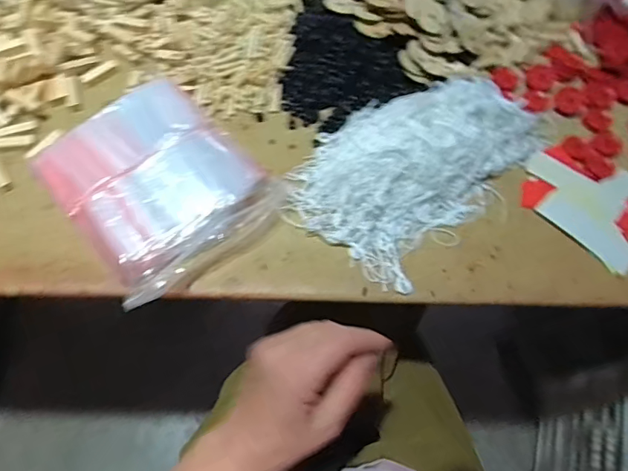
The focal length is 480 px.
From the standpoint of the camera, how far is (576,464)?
35.18 inches

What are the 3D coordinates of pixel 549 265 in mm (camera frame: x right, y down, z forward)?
(207, 27, 436)

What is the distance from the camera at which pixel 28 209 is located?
1.456ft

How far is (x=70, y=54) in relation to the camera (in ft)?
1.64

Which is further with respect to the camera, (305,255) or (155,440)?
(155,440)

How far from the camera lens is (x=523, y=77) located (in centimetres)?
52.0

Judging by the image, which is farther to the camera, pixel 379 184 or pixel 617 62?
pixel 617 62

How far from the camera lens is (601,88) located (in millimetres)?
480

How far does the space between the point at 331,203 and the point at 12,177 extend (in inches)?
12.28

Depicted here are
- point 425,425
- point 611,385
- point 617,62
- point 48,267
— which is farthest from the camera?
point 611,385

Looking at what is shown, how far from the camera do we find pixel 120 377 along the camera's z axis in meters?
1.07

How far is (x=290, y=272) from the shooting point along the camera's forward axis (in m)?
0.43

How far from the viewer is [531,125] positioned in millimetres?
485

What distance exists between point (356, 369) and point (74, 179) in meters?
0.30

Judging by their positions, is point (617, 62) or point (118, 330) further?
point (118, 330)

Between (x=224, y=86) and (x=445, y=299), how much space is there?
1.021 feet

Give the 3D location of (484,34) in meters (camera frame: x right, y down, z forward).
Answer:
(0.182, -0.216, 0.526)

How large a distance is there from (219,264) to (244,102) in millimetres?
182

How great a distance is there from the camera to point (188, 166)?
0.44 m

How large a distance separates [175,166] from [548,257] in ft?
1.14

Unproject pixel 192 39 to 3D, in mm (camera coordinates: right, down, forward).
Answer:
(-134, -215, 519)

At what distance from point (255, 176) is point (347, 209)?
0.305 feet

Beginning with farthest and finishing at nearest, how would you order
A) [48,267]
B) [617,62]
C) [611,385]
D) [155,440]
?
1. [155,440]
2. [611,385]
3. [617,62]
4. [48,267]
